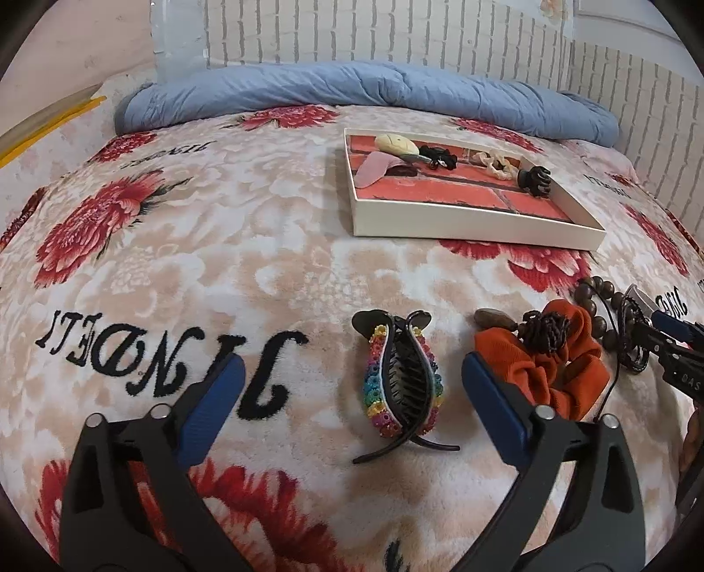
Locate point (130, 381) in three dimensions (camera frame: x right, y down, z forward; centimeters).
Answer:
(-14.1, 6.4, 12.1)

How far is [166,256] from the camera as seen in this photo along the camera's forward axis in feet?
0.658

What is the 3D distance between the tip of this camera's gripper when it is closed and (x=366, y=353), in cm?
2.5

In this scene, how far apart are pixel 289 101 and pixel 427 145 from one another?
0.515 meters

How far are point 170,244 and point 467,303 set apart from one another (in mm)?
262

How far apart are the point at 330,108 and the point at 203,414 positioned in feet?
2.555

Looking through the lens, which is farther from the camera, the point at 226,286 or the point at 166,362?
the point at 226,286

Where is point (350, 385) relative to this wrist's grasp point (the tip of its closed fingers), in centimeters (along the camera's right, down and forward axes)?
(-0.1, 2.1, 0.8)

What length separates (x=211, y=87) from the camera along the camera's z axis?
23.37 inches

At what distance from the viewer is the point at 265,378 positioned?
5.39 inches

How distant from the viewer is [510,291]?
197 mm

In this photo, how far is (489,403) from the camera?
8.0 cm

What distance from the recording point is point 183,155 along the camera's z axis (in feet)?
1.290

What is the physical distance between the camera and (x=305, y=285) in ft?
0.614

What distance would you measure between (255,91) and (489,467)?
894 millimetres

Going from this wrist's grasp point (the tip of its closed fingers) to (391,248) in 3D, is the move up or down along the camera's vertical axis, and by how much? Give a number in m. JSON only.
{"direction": "up", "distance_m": 0.061}

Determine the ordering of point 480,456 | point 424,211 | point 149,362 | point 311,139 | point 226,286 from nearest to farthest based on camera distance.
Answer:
point 480,456 < point 149,362 < point 226,286 < point 424,211 < point 311,139

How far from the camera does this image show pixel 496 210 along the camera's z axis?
0.929 feet

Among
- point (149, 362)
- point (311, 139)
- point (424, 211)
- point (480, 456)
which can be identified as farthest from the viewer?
point (311, 139)

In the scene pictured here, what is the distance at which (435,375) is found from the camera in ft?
0.415

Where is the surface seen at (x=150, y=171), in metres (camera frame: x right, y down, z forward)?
(-0.349, -0.188, 0.348)

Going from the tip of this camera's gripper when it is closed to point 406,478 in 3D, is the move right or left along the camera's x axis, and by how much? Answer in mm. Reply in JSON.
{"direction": "right", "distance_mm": 26}

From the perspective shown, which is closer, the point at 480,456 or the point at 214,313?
the point at 480,456

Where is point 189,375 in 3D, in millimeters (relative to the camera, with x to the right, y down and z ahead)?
(-94, 55, 131)

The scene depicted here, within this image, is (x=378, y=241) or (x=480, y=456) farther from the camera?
(x=378, y=241)

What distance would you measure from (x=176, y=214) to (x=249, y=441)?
0.249 m

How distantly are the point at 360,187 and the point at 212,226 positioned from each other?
16.1cm
